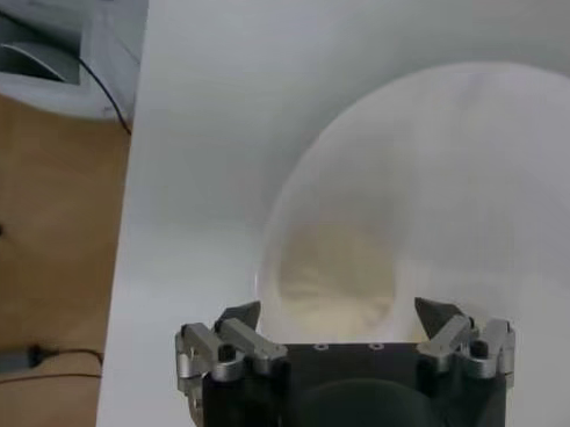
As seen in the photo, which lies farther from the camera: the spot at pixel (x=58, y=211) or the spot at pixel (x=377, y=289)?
Looks like the spot at pixel (x=58, y=211).
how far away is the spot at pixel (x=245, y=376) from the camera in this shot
Close to 14.8 cm.
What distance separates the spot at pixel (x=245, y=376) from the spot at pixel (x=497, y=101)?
It's about 23.1 cm.
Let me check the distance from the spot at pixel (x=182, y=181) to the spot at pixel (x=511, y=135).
23.3 cm or so.
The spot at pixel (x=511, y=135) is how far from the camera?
Roughly 25.4 cm.
